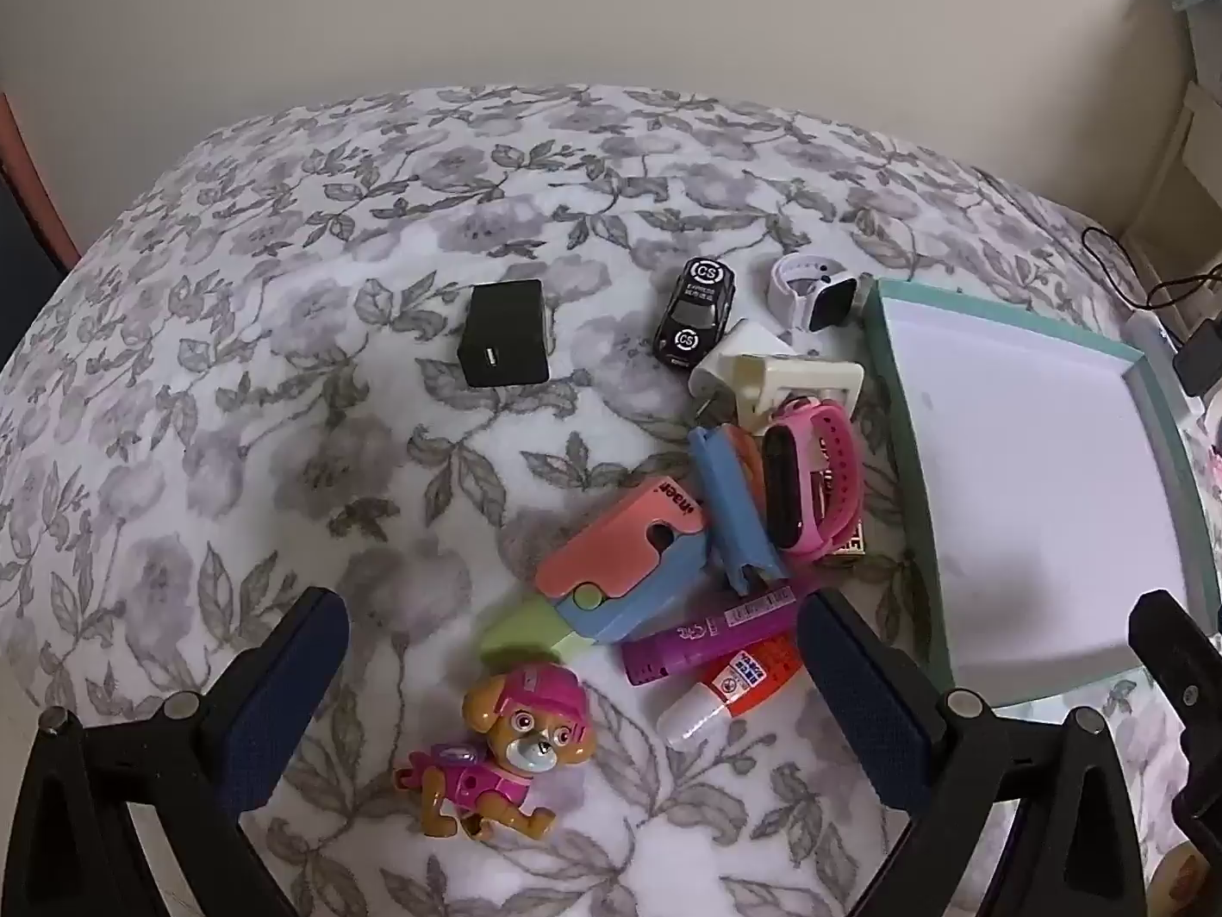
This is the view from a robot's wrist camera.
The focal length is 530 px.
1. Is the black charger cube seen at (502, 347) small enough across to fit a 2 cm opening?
No.
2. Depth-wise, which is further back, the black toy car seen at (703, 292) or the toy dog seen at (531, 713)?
The black toy car.
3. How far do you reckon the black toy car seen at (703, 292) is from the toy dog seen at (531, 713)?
21.1 cm.
